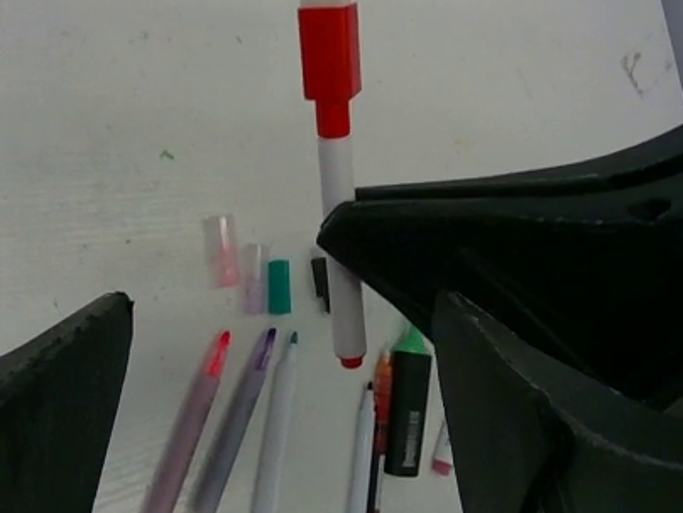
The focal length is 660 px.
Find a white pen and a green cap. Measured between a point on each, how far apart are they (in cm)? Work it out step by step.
White pen: pixel (273, 451), depth ≈ 35.8 cm
Green cap: pixel (279, 307), depth ≈ 37.6 cm
Gap in the image plane ≈ 7.5 cm
Depth gap = 37.6 - 35.8 = 1.8 cm
Distance = sqrt(gap in the image plane^2 + depth gap^2) = sqrt(7.5^2 + 1.8^2) = 7.7 cm
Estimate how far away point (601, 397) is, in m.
0.092
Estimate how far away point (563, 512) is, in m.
0.075
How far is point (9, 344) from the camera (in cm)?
30.0
